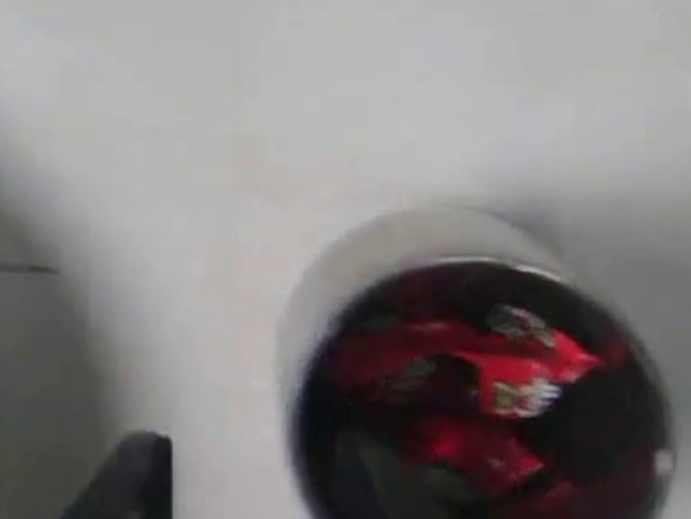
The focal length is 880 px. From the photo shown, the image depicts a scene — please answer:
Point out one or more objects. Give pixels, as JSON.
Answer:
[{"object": "cup", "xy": [305, 316]}]

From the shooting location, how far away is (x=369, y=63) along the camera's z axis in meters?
0.220

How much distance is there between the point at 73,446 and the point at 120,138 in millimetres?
86

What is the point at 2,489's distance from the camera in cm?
23.8

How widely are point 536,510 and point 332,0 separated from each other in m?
0.126

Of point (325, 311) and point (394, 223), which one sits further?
point (394, 223)

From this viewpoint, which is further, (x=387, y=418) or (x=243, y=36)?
(x=243, y=36)

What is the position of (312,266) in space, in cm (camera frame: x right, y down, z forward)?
(-0.8, 0.2, 22.5)

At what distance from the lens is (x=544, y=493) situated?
0.185 meters

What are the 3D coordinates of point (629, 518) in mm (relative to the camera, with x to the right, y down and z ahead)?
(51, 46, 165)

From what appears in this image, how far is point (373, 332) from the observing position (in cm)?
18.2

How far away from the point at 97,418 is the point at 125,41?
0.330ft

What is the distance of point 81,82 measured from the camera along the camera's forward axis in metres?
0.219

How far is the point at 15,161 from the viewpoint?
22.2 centimetres

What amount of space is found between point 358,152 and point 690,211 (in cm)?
8.3

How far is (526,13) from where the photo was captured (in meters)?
0.219

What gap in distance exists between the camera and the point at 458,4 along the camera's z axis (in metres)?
0.218

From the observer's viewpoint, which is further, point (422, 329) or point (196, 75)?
point (196, 75)
